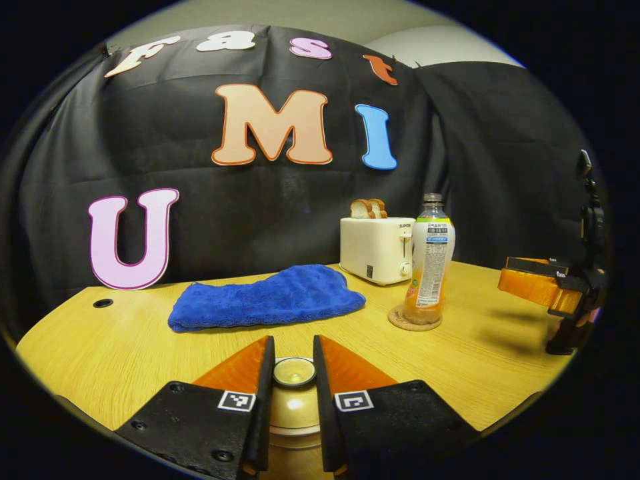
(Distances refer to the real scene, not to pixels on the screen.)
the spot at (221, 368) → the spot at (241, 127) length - 580 millimeters.
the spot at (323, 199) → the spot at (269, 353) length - 548 millimeters.
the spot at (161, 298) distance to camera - 342 millimeters.
